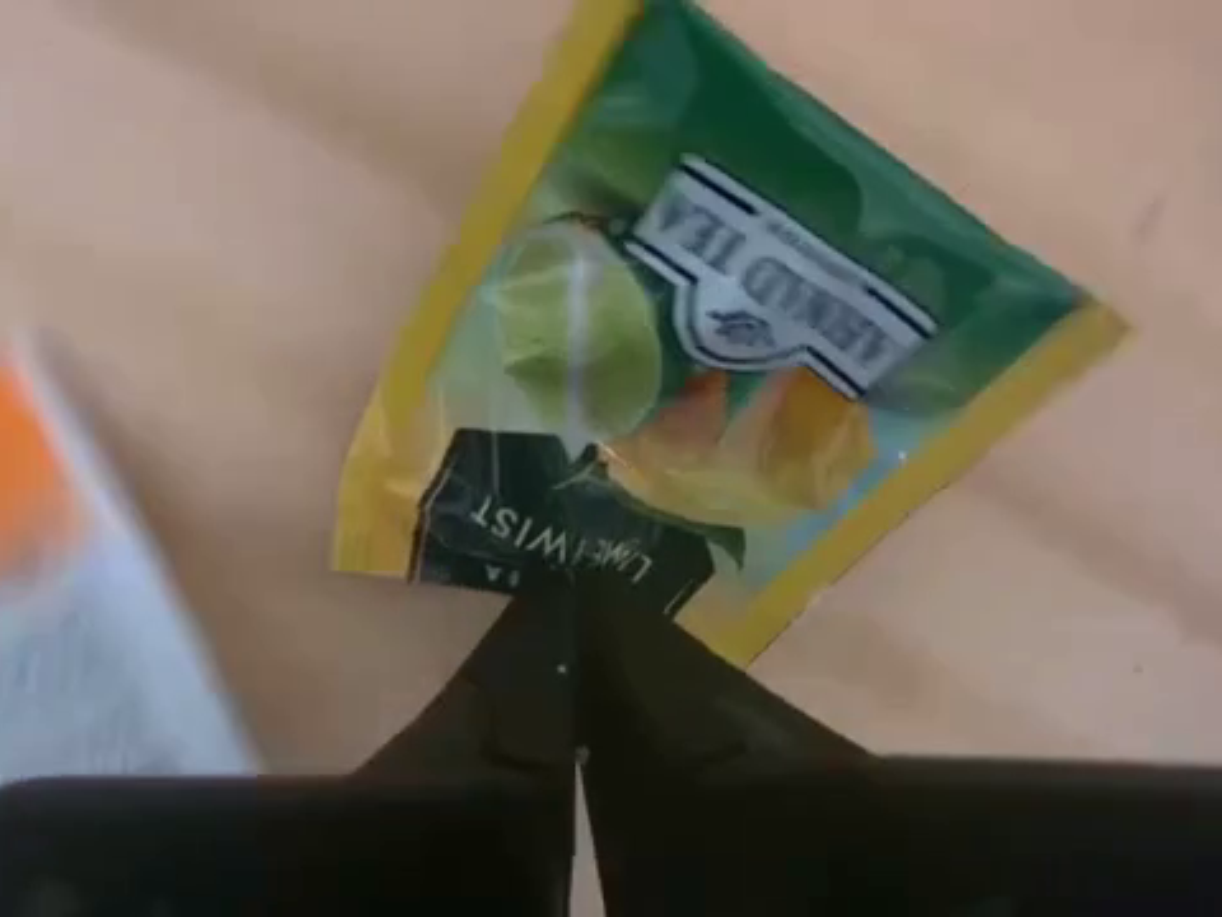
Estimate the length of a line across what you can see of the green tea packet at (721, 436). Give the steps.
Real size ≈ 5.9 cm
Opposite edges: (457, 243), (870, 546)
Size in the image = √((870 − 457)² + (546 − 243)²) = 512 px
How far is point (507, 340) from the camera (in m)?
0.087
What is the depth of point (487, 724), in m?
0.064
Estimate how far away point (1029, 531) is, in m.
0.110
